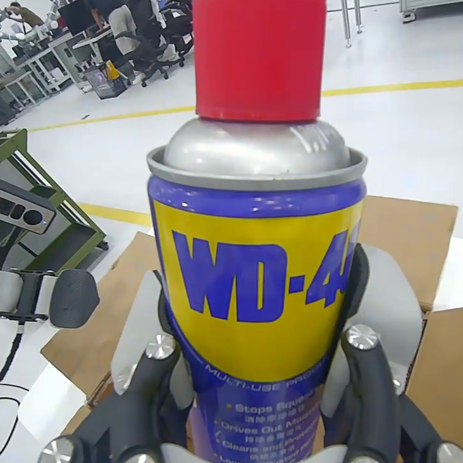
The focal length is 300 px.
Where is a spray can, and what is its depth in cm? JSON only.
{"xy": [257, 191], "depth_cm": 6.3}
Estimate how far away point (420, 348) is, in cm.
25.5
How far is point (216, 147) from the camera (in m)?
0.065
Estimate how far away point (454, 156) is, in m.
1.479
